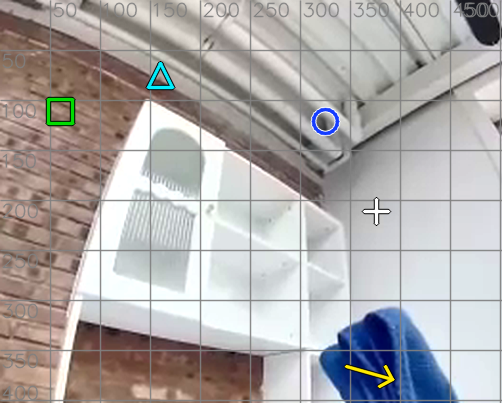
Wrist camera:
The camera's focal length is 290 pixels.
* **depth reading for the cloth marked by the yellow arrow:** 0.11 m
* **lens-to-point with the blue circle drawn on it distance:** 1.91 m
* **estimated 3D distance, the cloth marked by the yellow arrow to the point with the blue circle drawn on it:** 1.94 m
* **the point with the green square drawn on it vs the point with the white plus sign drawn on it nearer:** the point with the green square drawn on it
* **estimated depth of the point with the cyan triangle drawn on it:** 1.56 m
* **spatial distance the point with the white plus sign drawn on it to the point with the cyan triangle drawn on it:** 1.40 m
